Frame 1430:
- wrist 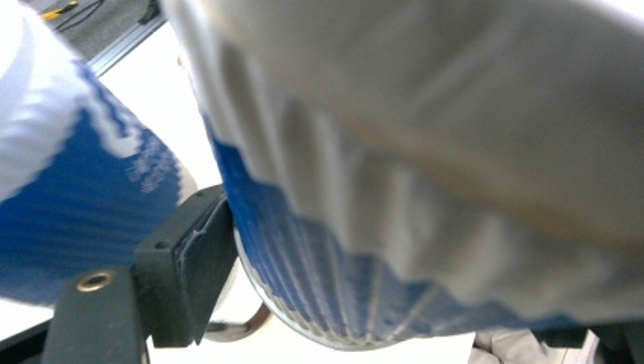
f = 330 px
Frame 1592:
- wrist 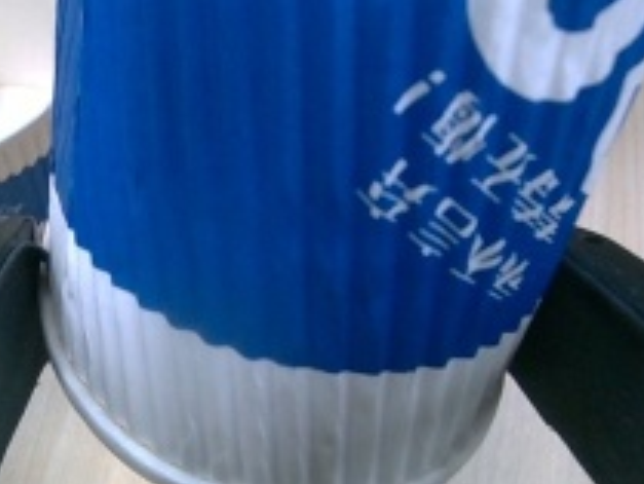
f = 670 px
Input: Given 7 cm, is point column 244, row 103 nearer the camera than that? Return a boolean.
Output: true
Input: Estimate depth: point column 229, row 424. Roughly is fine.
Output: approx. 7 cm
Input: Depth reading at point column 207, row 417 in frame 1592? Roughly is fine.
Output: approx. 7 cm
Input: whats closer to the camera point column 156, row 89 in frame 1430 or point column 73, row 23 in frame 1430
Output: point column 156, row 89 in frame 1430
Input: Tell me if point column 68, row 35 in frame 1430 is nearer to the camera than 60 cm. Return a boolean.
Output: false
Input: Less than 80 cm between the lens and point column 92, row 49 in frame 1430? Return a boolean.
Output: false
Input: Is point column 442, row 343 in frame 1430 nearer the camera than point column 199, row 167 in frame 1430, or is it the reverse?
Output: point column 442, row 343 in frame 1430
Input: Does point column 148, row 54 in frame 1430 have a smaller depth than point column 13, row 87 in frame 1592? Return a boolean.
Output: false
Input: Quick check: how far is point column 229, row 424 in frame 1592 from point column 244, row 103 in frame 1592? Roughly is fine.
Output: approx. 4 cm
